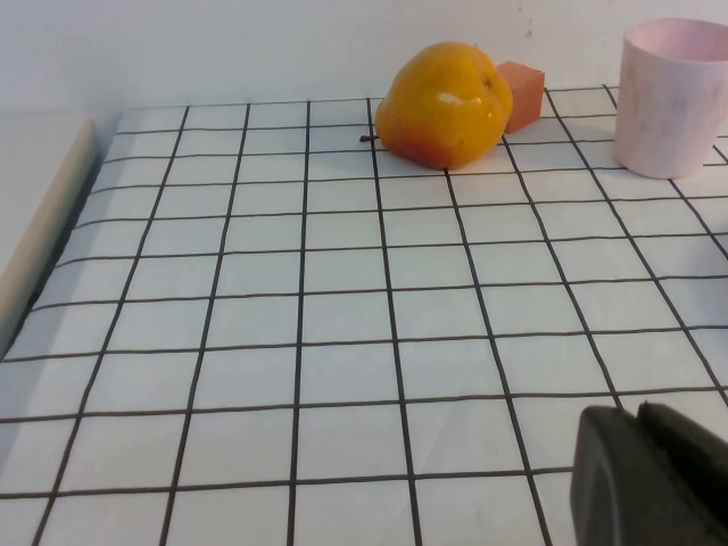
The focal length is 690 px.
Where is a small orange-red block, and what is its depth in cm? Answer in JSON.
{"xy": [522, 93], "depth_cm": 51.6}
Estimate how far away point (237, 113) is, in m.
0.562
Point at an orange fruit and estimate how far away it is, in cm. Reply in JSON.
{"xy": [444, 105], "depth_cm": 44.1}
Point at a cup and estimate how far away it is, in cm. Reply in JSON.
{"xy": [671, 96], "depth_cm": 43.0}
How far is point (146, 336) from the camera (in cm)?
36.4
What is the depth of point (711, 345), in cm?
34.7
